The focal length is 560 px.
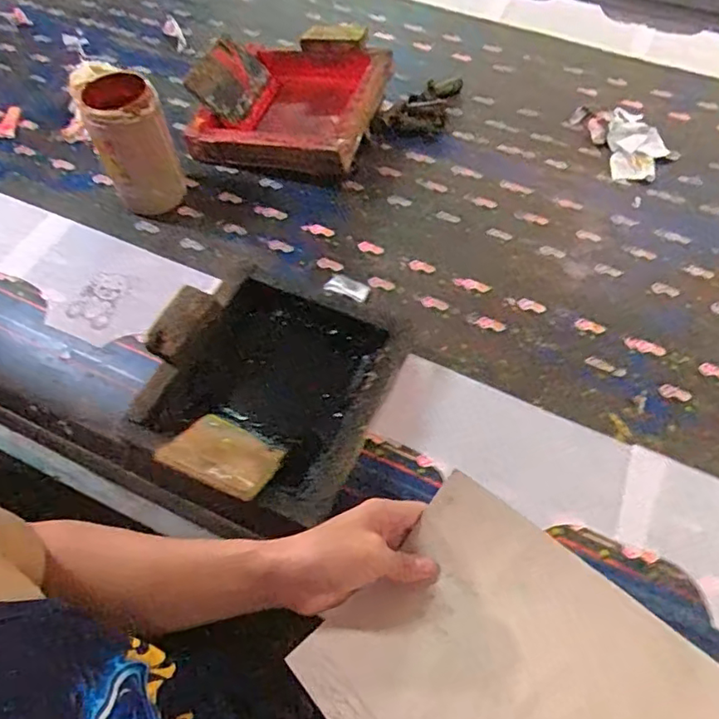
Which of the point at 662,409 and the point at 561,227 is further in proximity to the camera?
the point at 561,227

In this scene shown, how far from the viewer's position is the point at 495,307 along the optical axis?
2.404ft

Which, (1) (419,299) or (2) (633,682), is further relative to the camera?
(1) (419,299)

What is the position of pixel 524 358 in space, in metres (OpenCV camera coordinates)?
(0.204, -0.002, 0.694)

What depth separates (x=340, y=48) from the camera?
2.851ft

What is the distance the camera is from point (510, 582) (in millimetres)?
404

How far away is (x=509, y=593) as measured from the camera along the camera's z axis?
40.2cm

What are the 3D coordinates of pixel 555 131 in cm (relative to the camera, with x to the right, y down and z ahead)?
(31.6, -36.7, 90.3)

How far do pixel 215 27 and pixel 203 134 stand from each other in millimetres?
333

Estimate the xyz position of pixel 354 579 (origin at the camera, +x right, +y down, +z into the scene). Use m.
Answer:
(-0.004, 0.159, 0.405)

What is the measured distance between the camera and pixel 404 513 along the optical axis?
45.0 centimetres

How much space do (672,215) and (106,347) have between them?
0.793 m

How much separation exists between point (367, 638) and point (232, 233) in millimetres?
557

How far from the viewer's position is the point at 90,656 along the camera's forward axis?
0.960 ft

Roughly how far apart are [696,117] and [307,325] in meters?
0.750

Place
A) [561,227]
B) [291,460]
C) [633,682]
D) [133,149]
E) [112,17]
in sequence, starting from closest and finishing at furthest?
[633,682] → [291,460] → [133,149] → [561,227] → [112,17]

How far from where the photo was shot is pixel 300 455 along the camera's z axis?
2.001 feet

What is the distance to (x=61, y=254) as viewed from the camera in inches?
29.56

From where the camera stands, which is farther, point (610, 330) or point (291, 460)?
point (610, 330)

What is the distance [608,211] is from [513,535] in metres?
0.582

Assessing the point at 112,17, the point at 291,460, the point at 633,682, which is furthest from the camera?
the point at 112,17

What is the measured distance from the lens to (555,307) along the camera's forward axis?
0.733 metres

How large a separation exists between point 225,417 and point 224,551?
23.2 cm
